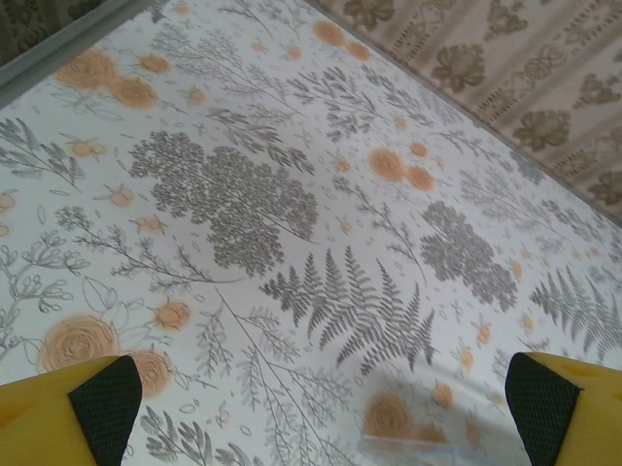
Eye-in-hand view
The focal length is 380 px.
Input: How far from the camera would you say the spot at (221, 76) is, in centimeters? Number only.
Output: 35.3
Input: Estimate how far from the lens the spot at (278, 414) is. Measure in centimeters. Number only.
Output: 25.4
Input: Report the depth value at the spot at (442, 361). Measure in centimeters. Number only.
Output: 32.1
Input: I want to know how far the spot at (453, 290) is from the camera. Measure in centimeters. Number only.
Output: 35.7
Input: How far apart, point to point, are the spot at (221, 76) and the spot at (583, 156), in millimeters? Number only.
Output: 477
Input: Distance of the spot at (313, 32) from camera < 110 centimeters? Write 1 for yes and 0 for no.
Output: 1
